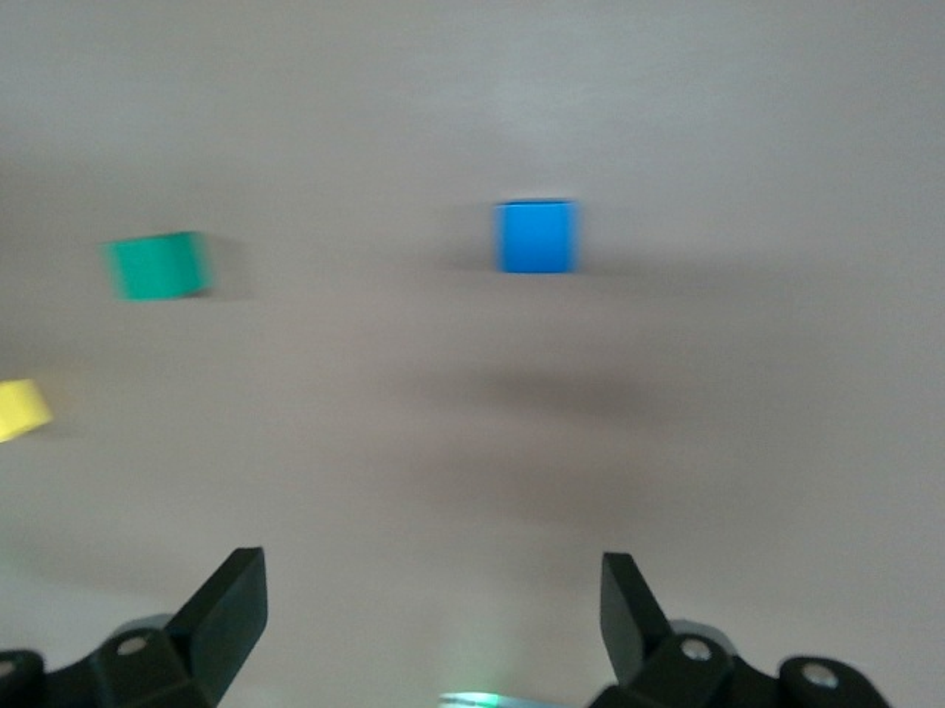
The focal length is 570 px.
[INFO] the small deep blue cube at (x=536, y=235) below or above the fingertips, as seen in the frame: Above
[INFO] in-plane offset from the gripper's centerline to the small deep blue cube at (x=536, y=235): Right 2 inches, up 5 inches
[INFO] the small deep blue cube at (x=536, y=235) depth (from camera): 16 inches
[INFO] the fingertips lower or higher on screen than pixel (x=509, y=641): Higher
